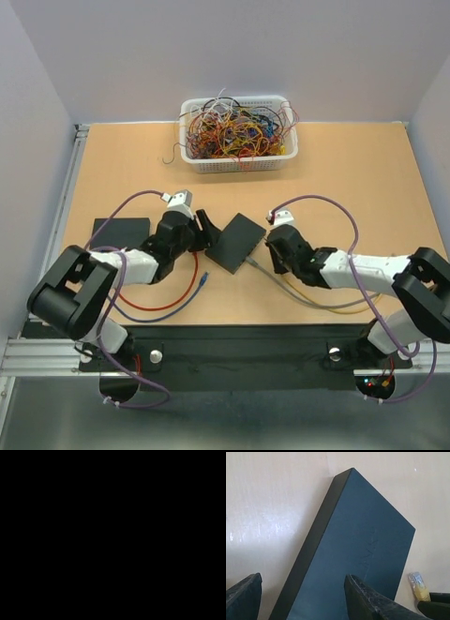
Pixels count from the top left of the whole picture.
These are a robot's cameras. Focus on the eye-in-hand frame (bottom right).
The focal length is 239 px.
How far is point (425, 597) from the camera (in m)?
0.271
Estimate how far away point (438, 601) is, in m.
0.264
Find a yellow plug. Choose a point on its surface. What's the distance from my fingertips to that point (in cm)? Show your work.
Where the fingertips would meet: pixel (303, 578), depth ≈ 14.9 cm
Yellow plug: pixel (418, 586), depth ≈ 27.4 cm
Ahead = object depth - fingertip depth = 27.4 - 14.9 = 12.5 cm
Right of the fingertips ≈ 12.9 cm
Down from the fingertips ≈ 2.3 cm
Distance = sqrt(ahead^2 + right^2 + down^2) = sqrt(12.5^2 + 12.9^2 + 2.3^2) = 18.1 cm
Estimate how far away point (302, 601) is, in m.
0.168
